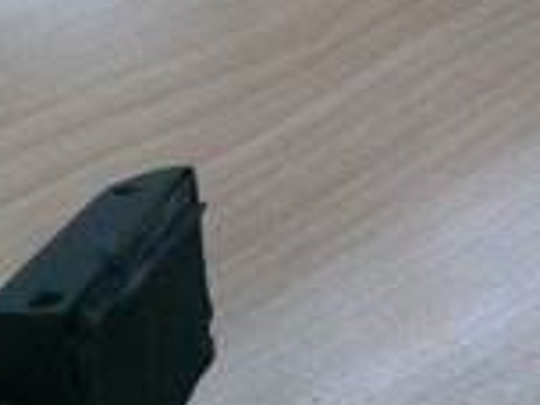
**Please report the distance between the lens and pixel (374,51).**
The depth is 22.9 centimeters.

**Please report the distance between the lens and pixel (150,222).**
The depth is 9.5 centimeters.

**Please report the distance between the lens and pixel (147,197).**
The depth is 9.9 centimeters.

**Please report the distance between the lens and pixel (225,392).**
The depth is 17.0 centimeters.

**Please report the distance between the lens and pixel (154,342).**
The depth is 9.2 centimeters.

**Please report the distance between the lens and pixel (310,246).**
The depth is 19.1 centimeters.

